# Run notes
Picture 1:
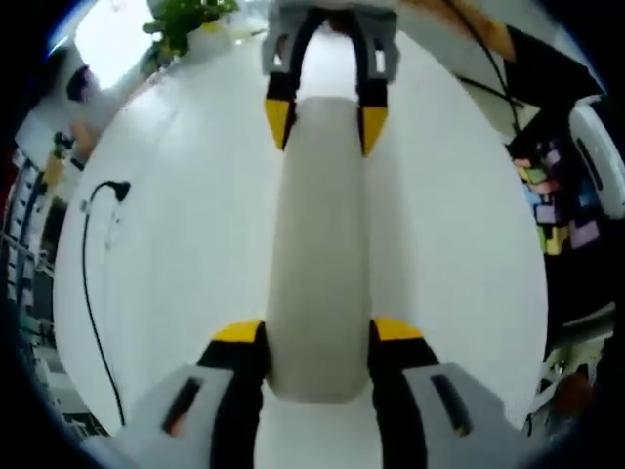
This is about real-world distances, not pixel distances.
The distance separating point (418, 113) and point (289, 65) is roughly 181 mm.
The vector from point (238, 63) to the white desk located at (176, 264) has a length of 462 mm.
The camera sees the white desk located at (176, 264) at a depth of 166 mm.
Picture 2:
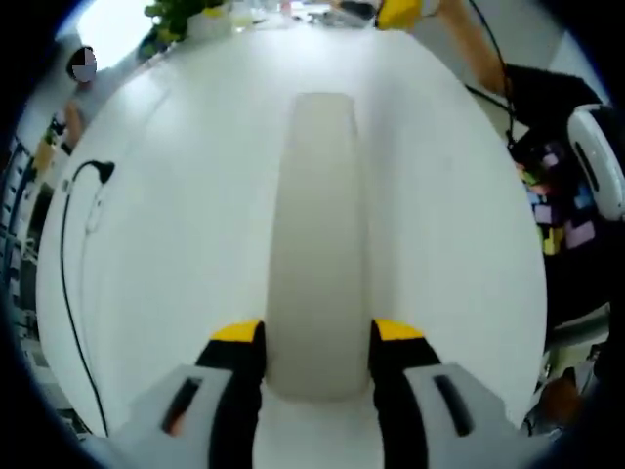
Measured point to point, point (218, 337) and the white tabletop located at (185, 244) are 93 mm apart.
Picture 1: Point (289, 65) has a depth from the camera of 113 mm.
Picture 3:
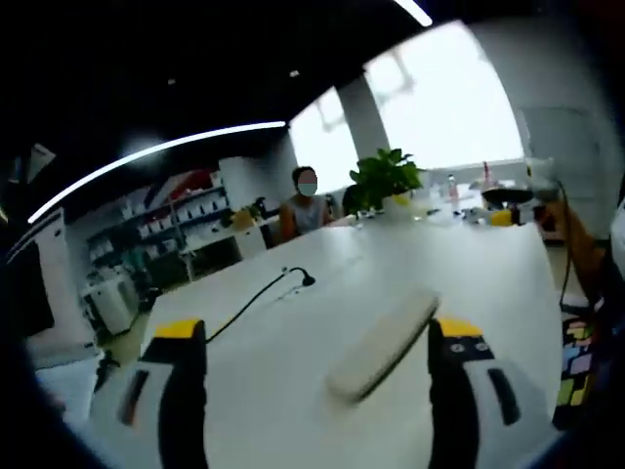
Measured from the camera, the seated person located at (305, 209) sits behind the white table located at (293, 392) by 1509 mm.
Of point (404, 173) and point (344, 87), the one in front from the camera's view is point (404, 173).
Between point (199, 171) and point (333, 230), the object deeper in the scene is point (199, 171).
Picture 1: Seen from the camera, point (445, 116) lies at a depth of 206 mm.
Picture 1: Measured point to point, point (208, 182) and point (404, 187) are 201 mm apart.
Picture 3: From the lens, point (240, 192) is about 4615 mm away.
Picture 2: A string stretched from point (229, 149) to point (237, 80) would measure 160 mm.
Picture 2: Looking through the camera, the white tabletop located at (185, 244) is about 139 mm away.
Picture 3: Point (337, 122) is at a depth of 2952 mm.
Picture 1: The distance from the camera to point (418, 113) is 208 mm.
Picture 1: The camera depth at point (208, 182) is 197 mm.
